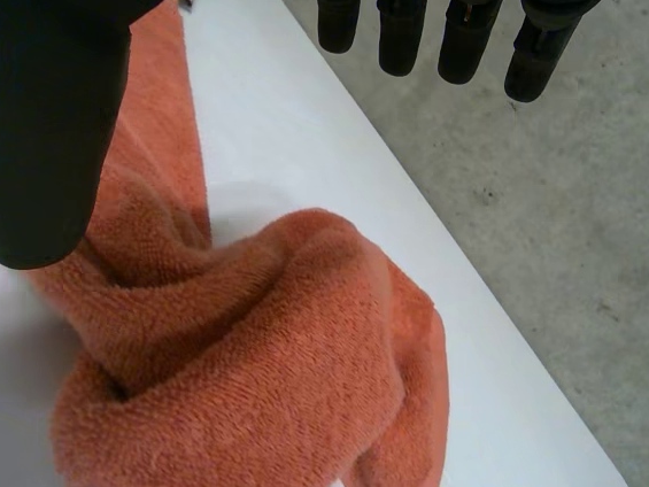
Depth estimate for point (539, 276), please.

About 61.1 cm.

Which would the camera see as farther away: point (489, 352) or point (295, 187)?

Point (489, 352).

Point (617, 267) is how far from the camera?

About 56.4 cm.

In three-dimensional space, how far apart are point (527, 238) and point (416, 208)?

About 15.5 cm.

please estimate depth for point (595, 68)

About 53.6 cm.

